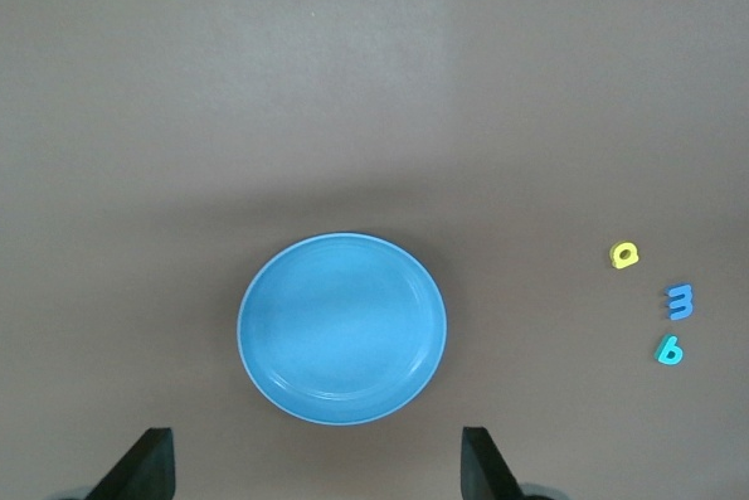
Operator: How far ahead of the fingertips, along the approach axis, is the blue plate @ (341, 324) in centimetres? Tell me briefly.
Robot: Something like 31.7 cm.
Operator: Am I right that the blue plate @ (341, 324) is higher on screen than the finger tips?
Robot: Yes.
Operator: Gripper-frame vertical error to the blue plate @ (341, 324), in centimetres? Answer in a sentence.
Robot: It's 3.6 cm down.
